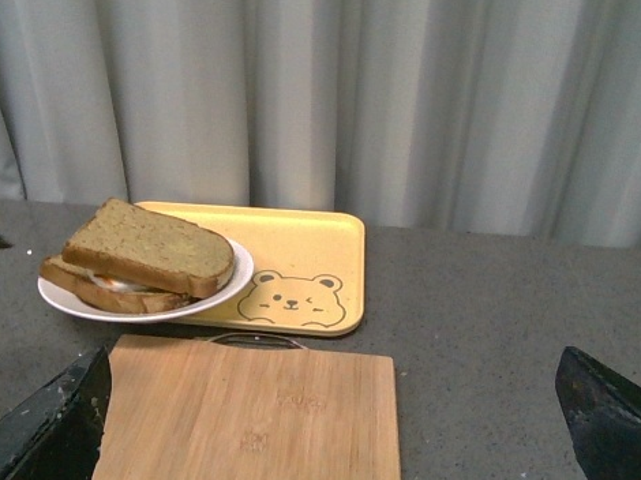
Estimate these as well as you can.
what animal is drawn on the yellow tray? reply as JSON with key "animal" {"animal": "bear"}
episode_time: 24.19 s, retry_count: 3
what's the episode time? 24.19 s
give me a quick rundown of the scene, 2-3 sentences A dark grey speckled surface holds a white plate with a sandwich, resting partly on a yellow tray, with a wooden board in front. Pale grey curtains hang behind. Dark gripper fingers show at the left and right edges.
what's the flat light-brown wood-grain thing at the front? a wooden cutting board
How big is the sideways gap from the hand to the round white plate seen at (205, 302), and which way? 7.2 centimeters to the left
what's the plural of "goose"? geese
